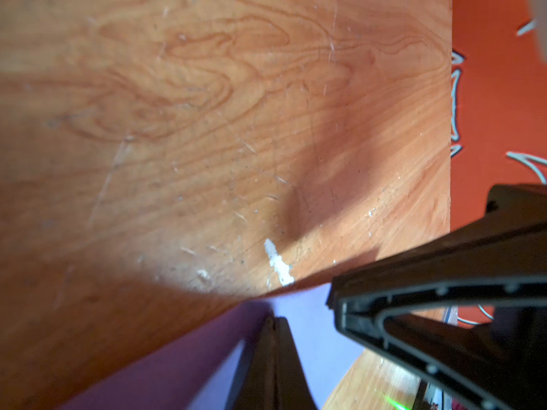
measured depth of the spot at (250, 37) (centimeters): 8.1
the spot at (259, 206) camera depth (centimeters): 9.0
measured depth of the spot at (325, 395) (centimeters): 13.8
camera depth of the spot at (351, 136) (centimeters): 13.6
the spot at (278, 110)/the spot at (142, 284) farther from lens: spot at (278, 110)
